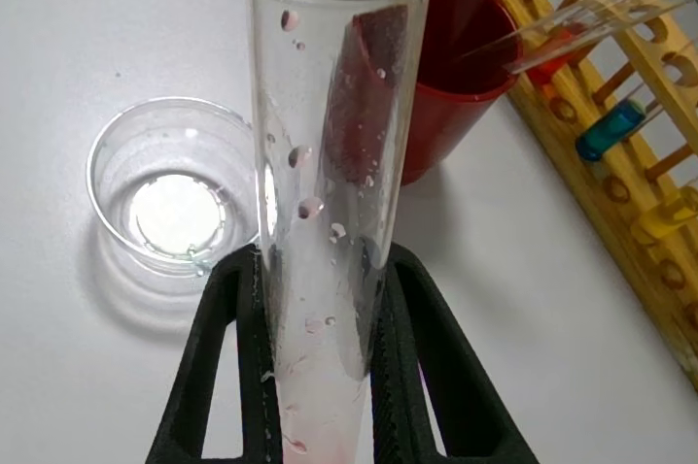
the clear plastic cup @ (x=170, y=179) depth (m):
0.33
